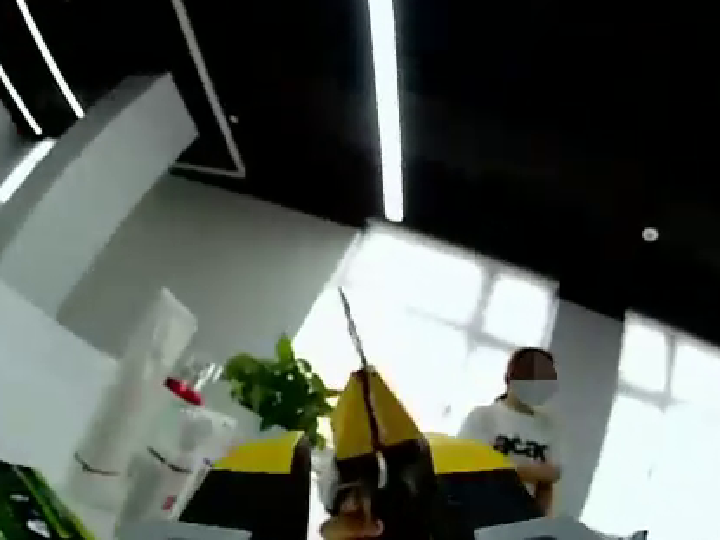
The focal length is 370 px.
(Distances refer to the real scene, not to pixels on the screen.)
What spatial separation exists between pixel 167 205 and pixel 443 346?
3.10 m

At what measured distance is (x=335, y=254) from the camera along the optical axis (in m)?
3.05

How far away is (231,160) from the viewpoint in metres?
3.35

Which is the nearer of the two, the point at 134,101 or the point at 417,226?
the point at 134,101

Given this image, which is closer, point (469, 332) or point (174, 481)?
point (174, 481)

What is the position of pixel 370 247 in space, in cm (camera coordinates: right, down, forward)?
(8.7, -18.7, 307.0)

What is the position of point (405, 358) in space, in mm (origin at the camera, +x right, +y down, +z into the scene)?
(320, 627, 2549)

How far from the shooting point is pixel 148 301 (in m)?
2.89

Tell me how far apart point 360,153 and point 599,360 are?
2.47 meters

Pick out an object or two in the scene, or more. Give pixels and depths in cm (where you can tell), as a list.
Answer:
- green plant [281,389]: 97.2 cm
- white tube [139,381]: 22.9 cm
- red cap [183,391]: 30.4 cm
- white shirt [524,429]

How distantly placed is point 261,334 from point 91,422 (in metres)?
2.58

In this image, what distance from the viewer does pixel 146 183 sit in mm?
2640

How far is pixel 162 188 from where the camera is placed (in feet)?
12.20

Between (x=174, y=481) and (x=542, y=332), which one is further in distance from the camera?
(x=542, y=332)

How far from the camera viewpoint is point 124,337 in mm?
2700

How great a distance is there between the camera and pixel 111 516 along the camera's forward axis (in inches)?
7.48

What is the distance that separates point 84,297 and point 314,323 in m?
2.44

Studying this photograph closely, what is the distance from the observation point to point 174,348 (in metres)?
0.26
